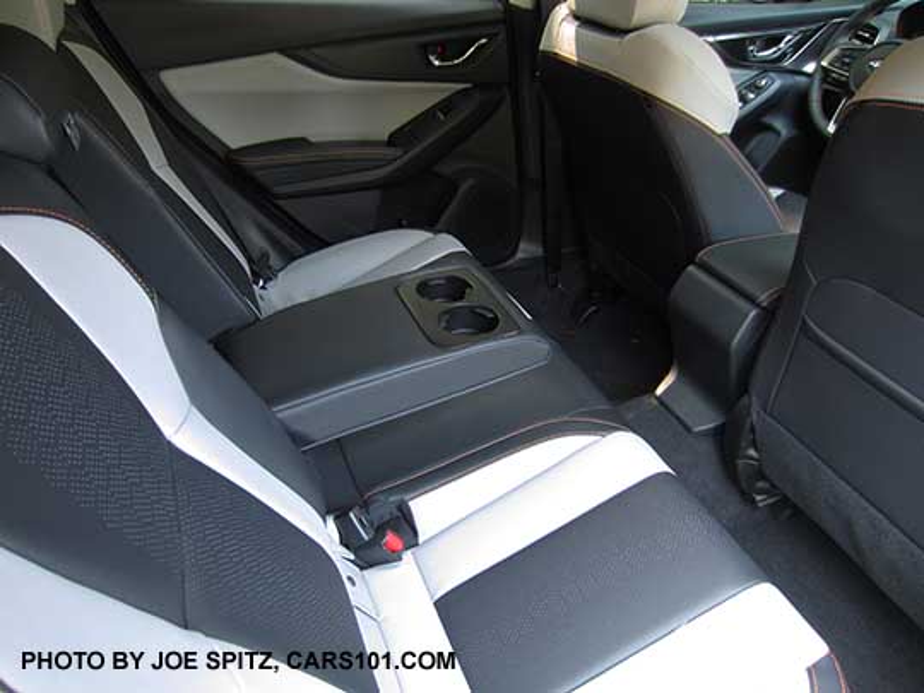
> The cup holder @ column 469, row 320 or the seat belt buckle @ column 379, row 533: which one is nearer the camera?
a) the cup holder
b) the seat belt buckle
b
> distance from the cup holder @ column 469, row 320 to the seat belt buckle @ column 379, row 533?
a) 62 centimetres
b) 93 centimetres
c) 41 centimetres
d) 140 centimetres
c
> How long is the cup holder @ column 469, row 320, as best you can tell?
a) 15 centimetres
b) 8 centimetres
b
